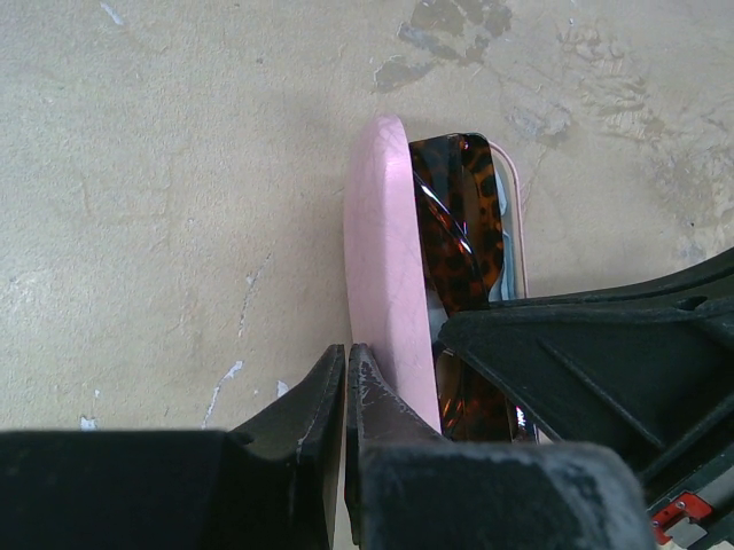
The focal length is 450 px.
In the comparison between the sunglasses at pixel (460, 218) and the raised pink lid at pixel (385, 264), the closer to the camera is the raised pink lid.
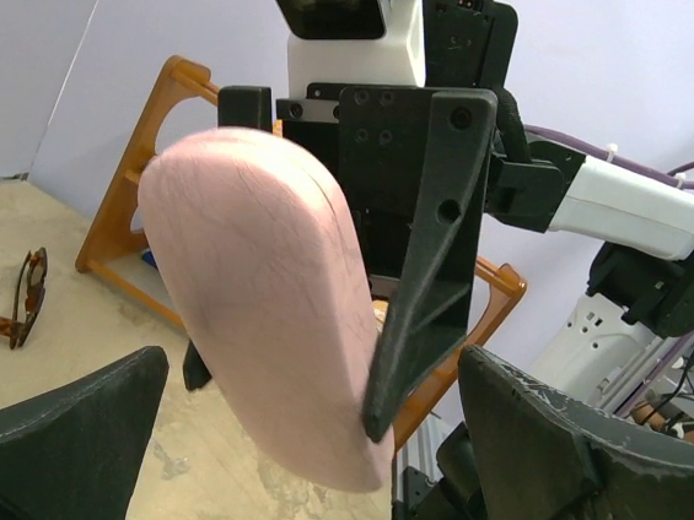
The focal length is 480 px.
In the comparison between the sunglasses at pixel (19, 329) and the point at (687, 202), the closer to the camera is the point at (687, 202).
